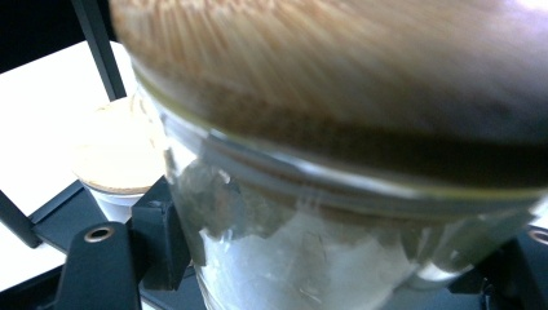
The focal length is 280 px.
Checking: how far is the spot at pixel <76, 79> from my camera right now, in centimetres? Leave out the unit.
35.6
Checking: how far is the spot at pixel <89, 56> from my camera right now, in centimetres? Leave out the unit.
40.3
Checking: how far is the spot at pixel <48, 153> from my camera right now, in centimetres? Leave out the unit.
26.1
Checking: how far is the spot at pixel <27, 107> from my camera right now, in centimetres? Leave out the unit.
30.7
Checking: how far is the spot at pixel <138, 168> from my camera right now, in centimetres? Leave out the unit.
11.5
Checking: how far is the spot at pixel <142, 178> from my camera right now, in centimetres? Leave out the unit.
10.9
